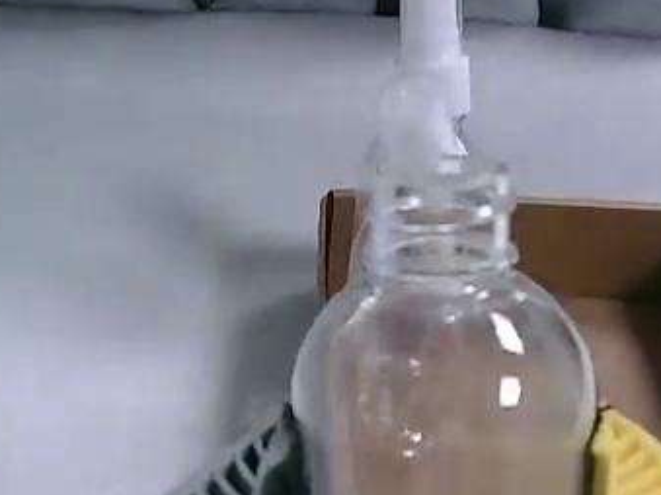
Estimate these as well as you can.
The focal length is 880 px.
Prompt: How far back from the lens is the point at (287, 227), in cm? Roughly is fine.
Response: 38 centimetres

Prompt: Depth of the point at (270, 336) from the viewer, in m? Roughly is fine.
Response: 0.34 metres

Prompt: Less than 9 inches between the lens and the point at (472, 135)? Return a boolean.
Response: False

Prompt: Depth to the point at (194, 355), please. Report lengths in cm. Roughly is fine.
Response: 33 centimetres

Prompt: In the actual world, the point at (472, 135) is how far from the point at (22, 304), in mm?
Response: 216 millimetres

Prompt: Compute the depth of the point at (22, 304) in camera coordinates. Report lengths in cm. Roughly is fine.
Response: 34 centimetres

